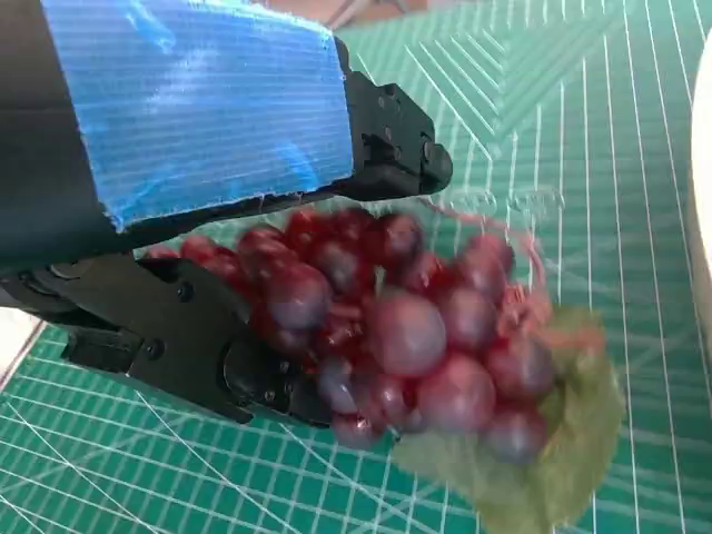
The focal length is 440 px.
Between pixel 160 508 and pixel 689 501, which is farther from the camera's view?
pixel 160 508

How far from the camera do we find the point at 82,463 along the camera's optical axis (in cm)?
17.7

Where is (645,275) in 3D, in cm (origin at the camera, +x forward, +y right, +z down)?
(15.0, 10.1, 0.2)

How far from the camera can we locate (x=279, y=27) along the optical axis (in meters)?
0.068

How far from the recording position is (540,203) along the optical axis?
18.4cm

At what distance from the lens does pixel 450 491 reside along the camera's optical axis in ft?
0.423

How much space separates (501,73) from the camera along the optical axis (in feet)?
0.812

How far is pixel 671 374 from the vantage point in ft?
0.424

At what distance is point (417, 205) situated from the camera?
0.205 m

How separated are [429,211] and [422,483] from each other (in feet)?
0.376

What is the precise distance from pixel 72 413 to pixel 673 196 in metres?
0.268

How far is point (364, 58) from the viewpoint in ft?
1.013

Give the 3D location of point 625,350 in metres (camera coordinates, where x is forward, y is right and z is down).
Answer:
(0.138, 0.086, 0.026)

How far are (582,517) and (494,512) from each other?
0.98 inches

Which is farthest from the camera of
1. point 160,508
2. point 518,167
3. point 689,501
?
point 518,167

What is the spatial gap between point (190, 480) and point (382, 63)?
0.883 feet

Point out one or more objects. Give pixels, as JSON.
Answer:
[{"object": "grapes", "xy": [412, 327]}]

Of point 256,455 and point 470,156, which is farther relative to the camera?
point 470,156
